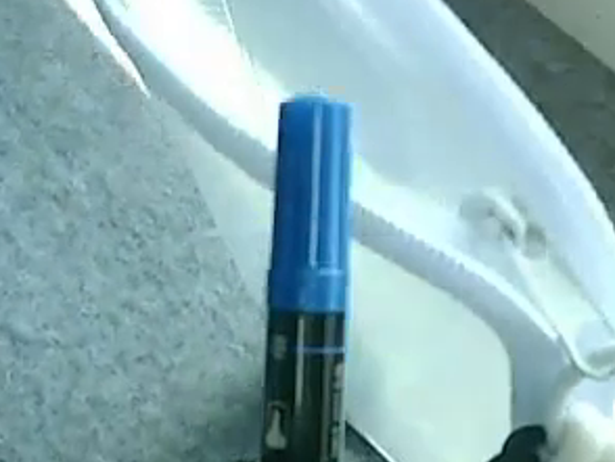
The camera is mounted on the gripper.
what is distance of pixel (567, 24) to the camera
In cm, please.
Close to 53.1 centimetres.
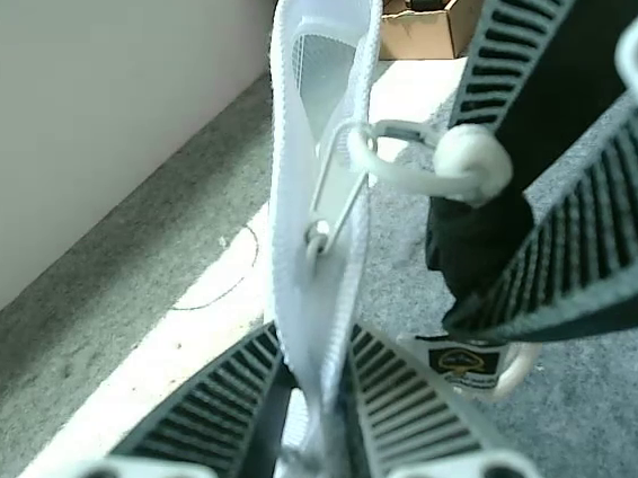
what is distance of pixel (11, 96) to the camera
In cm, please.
Close to 42.8 centimetres.
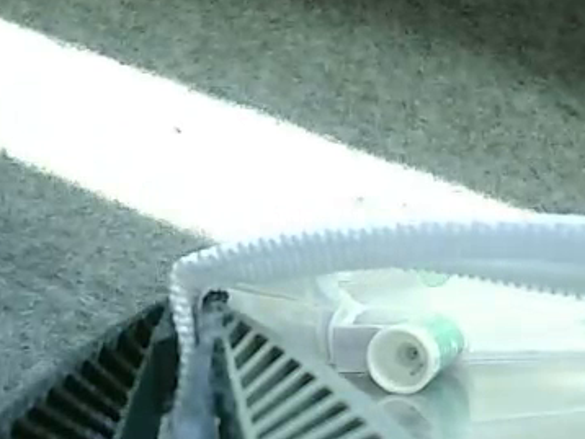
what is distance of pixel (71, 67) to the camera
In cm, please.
Close to 31.7 centimetres.
